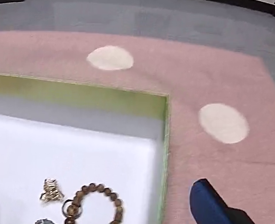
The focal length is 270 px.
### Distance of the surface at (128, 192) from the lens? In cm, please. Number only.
26.5

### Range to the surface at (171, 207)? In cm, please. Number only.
26.1

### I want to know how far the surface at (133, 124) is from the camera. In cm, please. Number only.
29.7

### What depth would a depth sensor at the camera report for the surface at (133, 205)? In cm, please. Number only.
25.6

